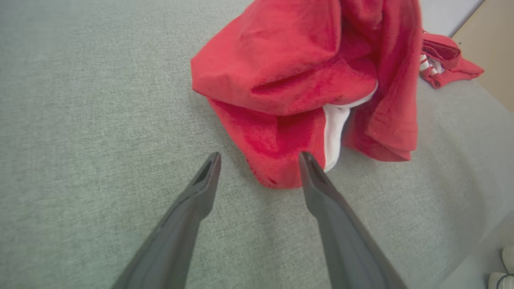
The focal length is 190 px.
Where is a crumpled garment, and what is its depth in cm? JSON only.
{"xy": [289, 72], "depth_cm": 9.5}
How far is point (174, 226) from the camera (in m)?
0.067
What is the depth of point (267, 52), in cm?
9.7
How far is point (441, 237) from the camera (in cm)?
16.1
